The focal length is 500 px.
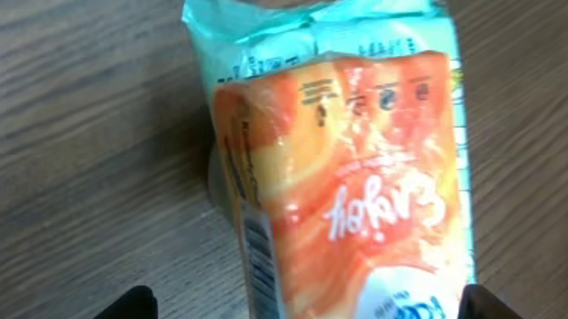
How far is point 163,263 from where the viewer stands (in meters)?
0.230

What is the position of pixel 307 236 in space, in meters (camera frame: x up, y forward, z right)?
(-0.016, 0.106, 0.005)

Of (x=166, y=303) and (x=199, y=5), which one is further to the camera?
(x=166, y=303)

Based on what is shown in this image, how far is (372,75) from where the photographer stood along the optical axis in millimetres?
108

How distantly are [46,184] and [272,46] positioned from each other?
0.135 meters

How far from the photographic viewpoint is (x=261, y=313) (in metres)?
0.115

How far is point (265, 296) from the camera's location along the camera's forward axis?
4.40 inches

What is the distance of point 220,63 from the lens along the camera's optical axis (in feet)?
0.402

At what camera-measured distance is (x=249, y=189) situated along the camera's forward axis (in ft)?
0.353

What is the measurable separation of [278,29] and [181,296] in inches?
6.07

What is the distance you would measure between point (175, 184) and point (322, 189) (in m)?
0.134

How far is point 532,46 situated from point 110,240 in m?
0.256

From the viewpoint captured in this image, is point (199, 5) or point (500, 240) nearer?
point (199, 5)

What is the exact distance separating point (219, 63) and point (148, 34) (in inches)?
4.16

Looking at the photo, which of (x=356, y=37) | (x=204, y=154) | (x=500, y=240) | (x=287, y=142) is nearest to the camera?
(x=287, y=142)

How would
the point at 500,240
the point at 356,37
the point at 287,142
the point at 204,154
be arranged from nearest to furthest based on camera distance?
the point at 287,142 → the point at 356,37 → the point at 204,154 → the point at 500,240

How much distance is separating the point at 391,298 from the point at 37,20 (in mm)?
175

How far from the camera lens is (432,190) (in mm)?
116

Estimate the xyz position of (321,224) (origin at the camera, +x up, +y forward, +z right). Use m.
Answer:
(-0.014, 0.107, 0.008)

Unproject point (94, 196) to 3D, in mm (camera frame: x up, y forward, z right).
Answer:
(-16, 216, -81)

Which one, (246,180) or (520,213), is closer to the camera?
(246,180)

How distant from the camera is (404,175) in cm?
11.3

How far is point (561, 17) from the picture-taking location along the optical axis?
0.957 feet
